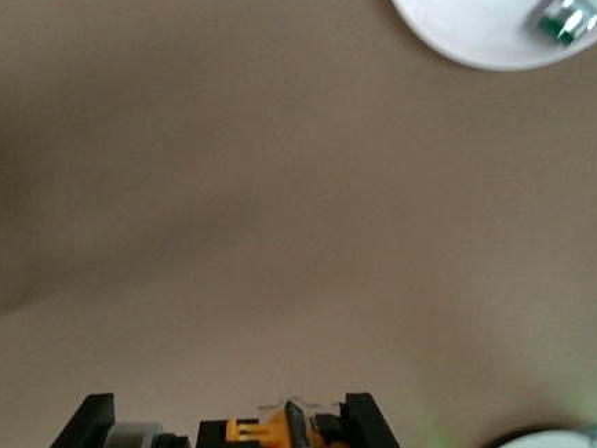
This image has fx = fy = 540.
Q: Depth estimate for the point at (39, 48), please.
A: Around 29.9 cm.
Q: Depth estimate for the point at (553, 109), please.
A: Around 37.1 cm.
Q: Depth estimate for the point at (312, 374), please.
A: Around 45.8 cm.
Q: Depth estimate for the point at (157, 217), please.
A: Around 36.4 cm.
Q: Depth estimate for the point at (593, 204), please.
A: Around 41.6 cm.
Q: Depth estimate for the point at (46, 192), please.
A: Around 34.2 cm.
